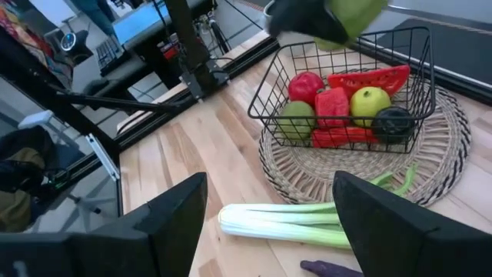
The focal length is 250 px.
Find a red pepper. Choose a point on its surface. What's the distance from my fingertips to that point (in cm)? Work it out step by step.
Where the fingertips would meet: at (270, 182), depth ≈ 10.9 cm
Red pepper: at (334, 138), depth ≈ 47.0 cm
Forward = object depth − fingertip depth = 47.0 − 10.9 = 36.1 cm
Right of the fingertips ≈ 15.4 cm
Down from the fingertips ≈ -2.1 cm
Straight-line distance = √(forward² + right² + down²) = √(36.1² + 15.4² + (-2.1)²) = 39.3 cm
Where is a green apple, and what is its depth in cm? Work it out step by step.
Pixel: (294, 127)
Edges: (296, 101), (296, 139)
Size in the image = 139 − 101 = 38 px
True size ≈ 8.0 cm
Depth = focal length × true size / size in the image = 250 × 8.0 / 38 = 52.6 cm
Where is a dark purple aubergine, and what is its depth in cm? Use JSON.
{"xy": [321, 265], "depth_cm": 35.8}
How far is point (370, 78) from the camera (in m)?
0.483
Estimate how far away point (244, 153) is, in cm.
59.3
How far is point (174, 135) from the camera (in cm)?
76.5
